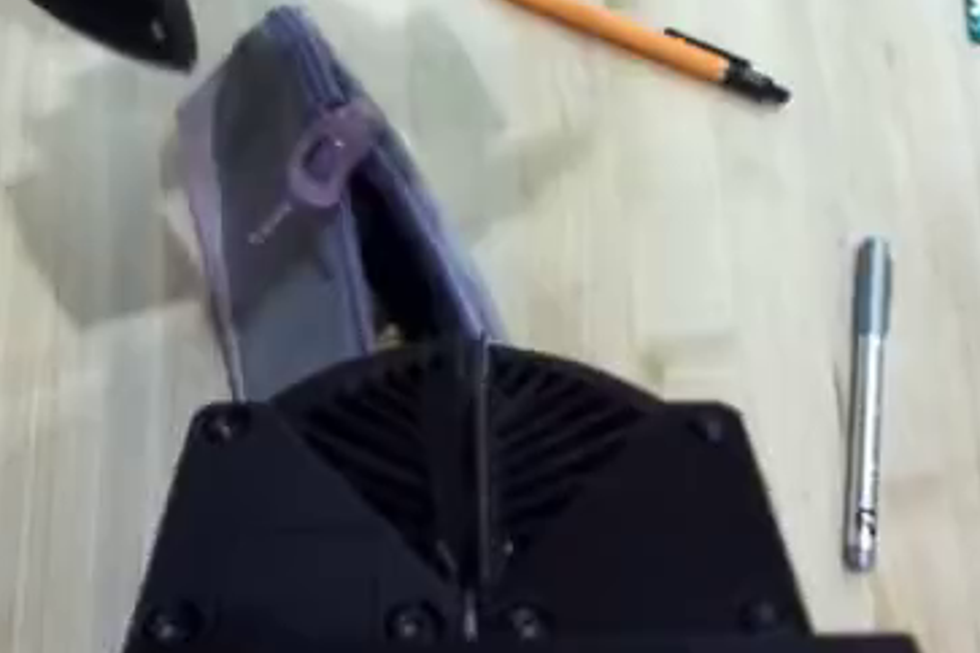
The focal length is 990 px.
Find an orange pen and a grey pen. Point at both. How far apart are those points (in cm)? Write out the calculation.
Orange pen: at (673, 47), depth ≈ 44.3 cm
Grey pen: at (870, 314), depth ≈ 43.0 cm
Difference across the image ≈ 14.6 cm
Depth difference = 44.3 - 43.0 = 1.3 cm
Total distance = sqrt(difference across the image^2 + depth difference^2) = sqrt(14.6^2 + 1.3^2) = 14.7 cm
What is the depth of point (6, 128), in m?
0.373
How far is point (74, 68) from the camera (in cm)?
38.5
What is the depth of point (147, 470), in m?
0.351
